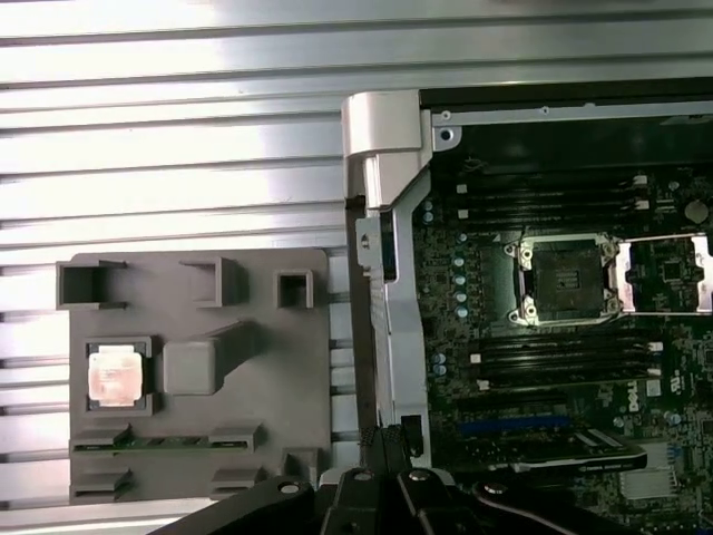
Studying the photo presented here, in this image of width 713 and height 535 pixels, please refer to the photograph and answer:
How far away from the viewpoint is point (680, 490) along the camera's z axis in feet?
1.196

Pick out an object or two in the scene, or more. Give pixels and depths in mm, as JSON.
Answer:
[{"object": "metal side wall", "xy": [384, 223], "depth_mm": 230}]

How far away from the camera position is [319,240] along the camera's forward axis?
1.257 ft

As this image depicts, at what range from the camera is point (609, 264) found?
0.364 meters

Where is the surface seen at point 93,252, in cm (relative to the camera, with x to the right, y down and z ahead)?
(-22.5, -1.8, 37.7)

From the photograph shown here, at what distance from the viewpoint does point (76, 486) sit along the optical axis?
1.125ft

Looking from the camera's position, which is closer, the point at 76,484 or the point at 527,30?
the point at 76,484

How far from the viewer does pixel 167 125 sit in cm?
38.2

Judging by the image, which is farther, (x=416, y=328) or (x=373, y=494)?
(x=416, y=328)

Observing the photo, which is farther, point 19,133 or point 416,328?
point 19,133

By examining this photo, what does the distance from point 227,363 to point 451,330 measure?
18.2 centimetres

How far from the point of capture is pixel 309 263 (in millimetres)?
377

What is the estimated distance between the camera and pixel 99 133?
0.381m

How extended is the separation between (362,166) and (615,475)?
33.5cm

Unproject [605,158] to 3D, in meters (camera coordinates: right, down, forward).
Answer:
(0.191, -0.087, 0.334)

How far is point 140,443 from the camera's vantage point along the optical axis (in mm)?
358

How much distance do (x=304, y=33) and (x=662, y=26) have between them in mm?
318

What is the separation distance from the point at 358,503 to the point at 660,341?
354mm
